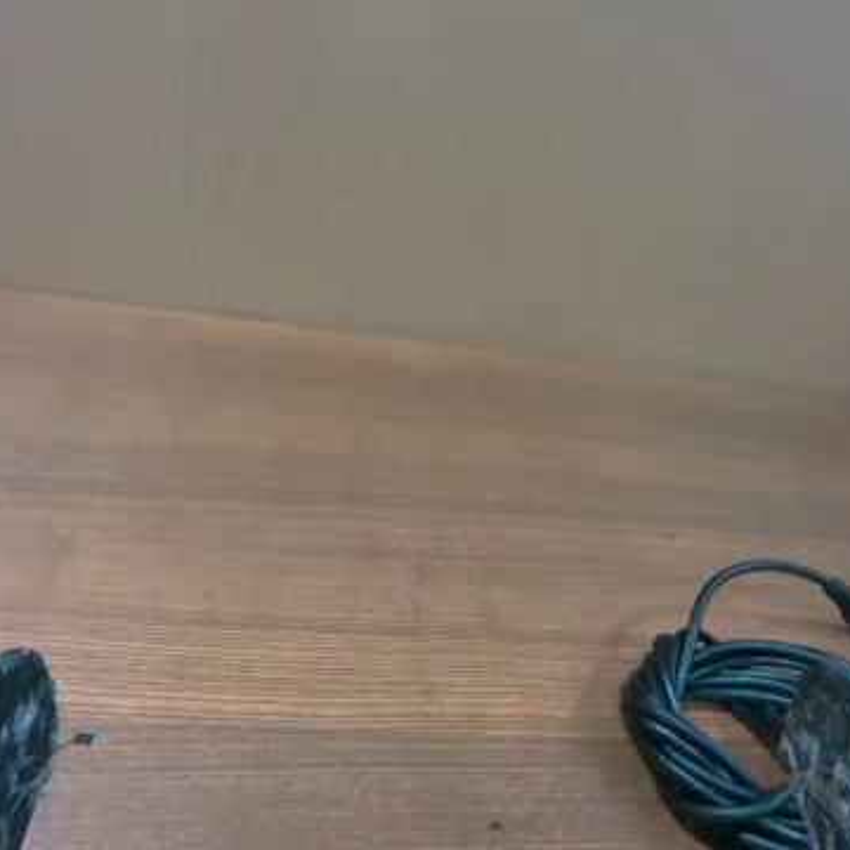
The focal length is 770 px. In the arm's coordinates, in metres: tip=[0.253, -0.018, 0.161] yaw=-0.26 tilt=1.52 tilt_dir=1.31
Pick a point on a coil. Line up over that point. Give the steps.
Coil: pixel (714, 711)
Going straight down, the gripper lands: below the picture
Offset right in the picture ≈ 0.160 m
Offset up in the picture ≈ 0.170 m
Picture right, in the arm's axes = (cos(yaw), sin(yaw)) = (cos(-0.26), sin(-0.26)) = (0.966, -0.257)
Picture up, in the arm's axes = (-sin(yaw), cos(yaw)) = (0.257, 0.966)
Move = offset right · picture right + offset up · picture up = 0.160 · (0.966, -0.257) + 0.170 · (0.257, 0.966) = (0.198, 0.123) m
New position = tip + move = (0.253, -0.018) + (0.198, 0.123) = (0.451, 0.105) m
Distance to move = √(0.198² + 0.123²) = 0.233 m
Lined up already (within 0.02 m)? 0.233 ≥ 0.02, so no
